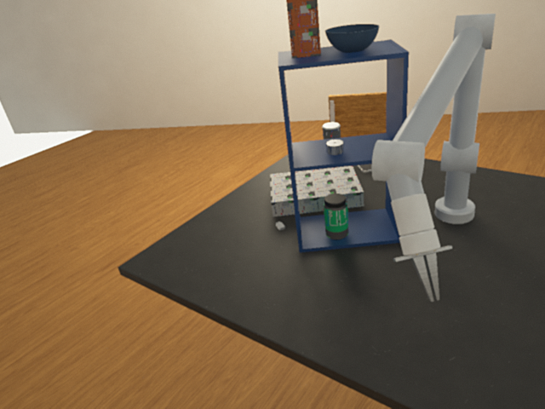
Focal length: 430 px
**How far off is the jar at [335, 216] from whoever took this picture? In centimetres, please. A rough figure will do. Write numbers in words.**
one hundred nine centimetres

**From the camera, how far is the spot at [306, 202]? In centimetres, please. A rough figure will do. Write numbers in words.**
one hundred twenty-seven centimetres

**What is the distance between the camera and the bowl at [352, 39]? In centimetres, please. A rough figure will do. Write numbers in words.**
eighty-nine centimetres

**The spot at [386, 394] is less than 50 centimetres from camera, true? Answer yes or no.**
no

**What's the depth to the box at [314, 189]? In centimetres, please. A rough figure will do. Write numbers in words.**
one hundred thirty-one centimetres

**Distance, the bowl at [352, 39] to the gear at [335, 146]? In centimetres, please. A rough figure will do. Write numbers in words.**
twenty-five centimetres

